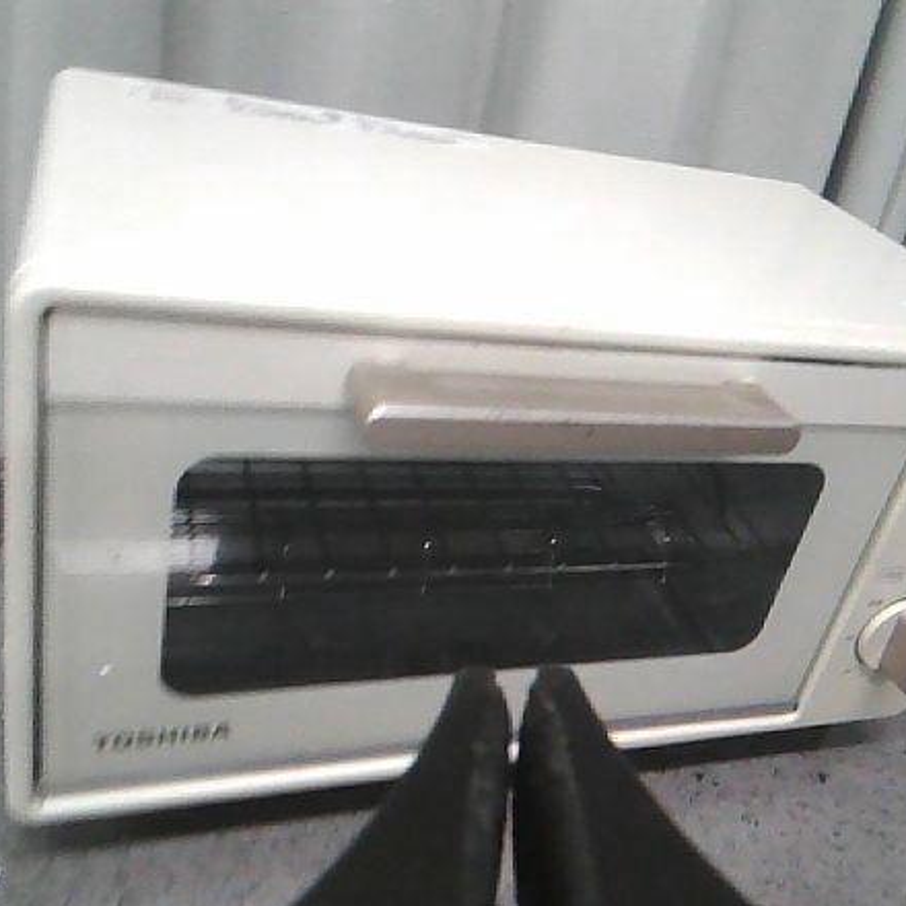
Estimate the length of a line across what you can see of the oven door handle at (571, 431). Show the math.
Actual size ~ 2.4 cm
Edges: (570, 461), (573, 378)
Size in pixels = sqrt((573 - 570)**2 + (461 - 378)**2) = 83 px
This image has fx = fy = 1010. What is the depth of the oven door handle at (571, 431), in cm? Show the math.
Depth = focal length * actual size / size in pixels = 1010 * 2.4 / 83 = 29.2 cm
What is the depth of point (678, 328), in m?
0.298
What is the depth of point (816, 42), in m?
0.583
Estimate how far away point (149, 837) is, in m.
0.348
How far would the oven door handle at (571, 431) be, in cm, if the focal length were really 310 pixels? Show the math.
Depth = focal length * actual size / size in pixels = 310 * 2.4 / 83 = 9.0 cm
